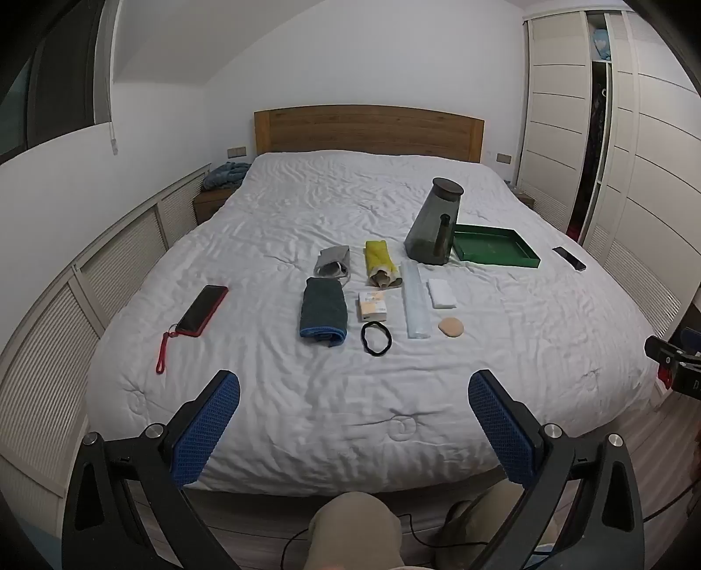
State how much farther from the camera the towel at (323,313) is than the bed at (306,416). Give it in meters. Return JSON.
Answer: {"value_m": 0.113}
depth from camera for point (483,231)
Give it in meters. Return JSON.
Answer: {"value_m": 0.941}
what is distance between the towel at (323,313) and the bed at (306,416)
Give it in meters. Return JSON.
Answer: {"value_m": 0.204}
how about point (147,143), is it farther than 0.8 m from the camera
Return JSON.
Answer: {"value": true}
Which sits further from the lens, point (260,181) or point (475,304)? Return JSON.
Answer: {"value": "point (260,181)"}
distance from point (347,146) to point (260,181), in meters? Return JSON.
Answer: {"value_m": 0.907}
closer to camera: point (536,160) or point (281,368)? Return JSON.
Answer: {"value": "point (281,368)"}
